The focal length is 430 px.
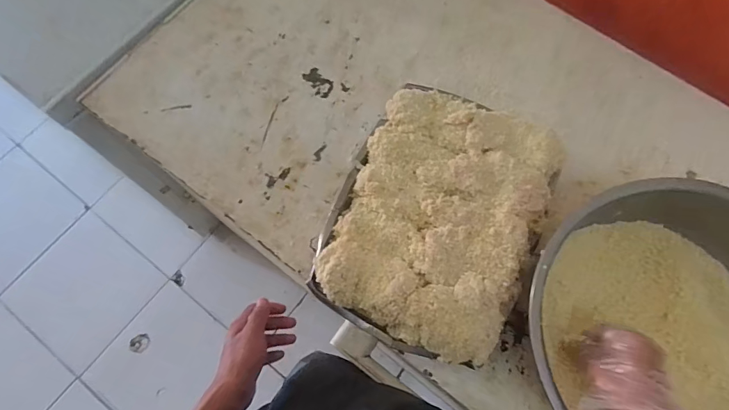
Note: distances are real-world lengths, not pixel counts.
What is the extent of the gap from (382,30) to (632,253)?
54.6 centimetres

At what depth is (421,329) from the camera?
559 mm

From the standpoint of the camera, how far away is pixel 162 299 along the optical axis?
1467 mm

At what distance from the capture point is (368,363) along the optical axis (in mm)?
622

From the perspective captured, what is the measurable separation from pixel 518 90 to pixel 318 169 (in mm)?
365

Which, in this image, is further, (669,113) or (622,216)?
(669,113)

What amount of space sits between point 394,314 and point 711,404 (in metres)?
0.41

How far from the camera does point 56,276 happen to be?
4.952 feet

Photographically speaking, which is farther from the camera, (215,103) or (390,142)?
(215,103)

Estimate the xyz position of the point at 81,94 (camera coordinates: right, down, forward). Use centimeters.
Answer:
(-48.1, -18.7, 72.2)

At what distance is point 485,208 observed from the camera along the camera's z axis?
0.60 meters

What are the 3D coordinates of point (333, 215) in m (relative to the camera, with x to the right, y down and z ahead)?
(-0.045, 0.015, 0.625)

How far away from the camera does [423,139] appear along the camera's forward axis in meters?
0.65

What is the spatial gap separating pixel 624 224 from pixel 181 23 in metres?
0.80

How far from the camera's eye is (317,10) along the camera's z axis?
2.552 feet

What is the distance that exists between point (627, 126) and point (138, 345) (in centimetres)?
152.6

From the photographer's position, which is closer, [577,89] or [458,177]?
[458,177]

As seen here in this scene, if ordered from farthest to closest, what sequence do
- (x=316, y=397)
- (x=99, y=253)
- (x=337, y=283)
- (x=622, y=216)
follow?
(x=99, y=253)
(x=622, y=216)
(x=337, y=283)
(x=316, y=397)

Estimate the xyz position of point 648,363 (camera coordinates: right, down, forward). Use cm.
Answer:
(29.7, 16.6, 44.4)

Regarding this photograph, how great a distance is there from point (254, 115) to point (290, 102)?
0.06m

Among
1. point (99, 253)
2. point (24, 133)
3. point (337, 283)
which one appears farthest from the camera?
point (24, 133)

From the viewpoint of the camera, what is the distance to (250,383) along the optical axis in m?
0.49

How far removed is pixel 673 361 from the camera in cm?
56.1
